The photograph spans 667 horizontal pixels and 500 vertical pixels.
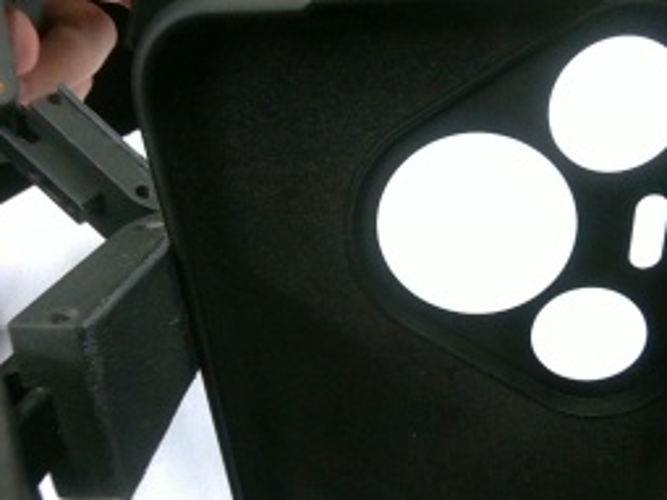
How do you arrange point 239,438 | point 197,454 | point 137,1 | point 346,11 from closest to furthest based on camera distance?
point 346,11 → point 239,438 → point 137,1 → point 197,454

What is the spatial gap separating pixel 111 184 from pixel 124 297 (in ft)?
0.214

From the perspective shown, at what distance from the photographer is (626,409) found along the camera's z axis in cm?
7.4

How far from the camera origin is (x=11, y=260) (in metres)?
0.407

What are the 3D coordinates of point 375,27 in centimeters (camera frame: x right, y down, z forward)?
(0.5, -2.6, 6.6)

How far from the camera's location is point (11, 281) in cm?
39.4

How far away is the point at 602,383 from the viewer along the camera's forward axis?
0.076m

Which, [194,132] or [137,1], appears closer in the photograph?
[194,132]

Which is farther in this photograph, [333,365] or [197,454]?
[197,454]

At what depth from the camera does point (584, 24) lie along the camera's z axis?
6.3 centimetres

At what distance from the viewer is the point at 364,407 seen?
0.081 metres

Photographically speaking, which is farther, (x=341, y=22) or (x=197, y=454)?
(x=197, y=454)

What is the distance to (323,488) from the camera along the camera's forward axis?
87mm

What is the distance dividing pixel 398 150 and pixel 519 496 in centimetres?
5.3

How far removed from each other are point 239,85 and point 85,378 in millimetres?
38

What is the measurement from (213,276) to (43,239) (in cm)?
37.9

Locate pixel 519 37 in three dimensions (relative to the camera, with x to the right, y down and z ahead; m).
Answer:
(0.022, -0.025, 0.065)

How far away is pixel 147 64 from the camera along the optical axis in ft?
0.226

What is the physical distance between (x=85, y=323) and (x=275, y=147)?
0.030 metres

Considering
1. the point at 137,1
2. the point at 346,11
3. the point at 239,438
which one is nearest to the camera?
the point at 346,11

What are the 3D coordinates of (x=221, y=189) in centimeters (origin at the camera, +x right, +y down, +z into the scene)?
(-1.4, -0.8, 7.6)

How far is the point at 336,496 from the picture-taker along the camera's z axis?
0.087 m
